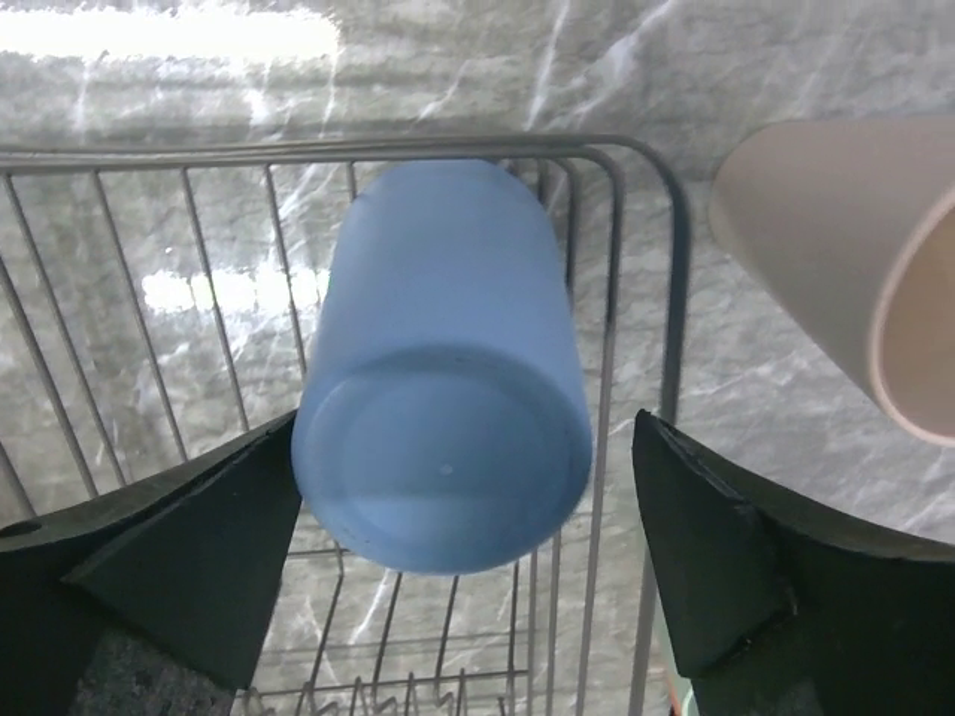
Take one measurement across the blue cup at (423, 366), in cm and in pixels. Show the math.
Real span ~ 5.4 cm
Edge pixels: (311, 366), (579, 366)
Apparent span = 579 - 311 = 268 px
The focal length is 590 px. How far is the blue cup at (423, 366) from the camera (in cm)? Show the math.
Depth = focal length * real span / apparent span = 590 * 5.4 / 268 = 11.9 cm
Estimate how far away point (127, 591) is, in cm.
7.6
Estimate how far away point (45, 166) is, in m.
0.226
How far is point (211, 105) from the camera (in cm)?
22.2
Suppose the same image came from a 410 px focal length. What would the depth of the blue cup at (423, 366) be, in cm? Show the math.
Depth = focal length * real span / apparent span = 410 * 5.4 / 268 = 8.3 cm
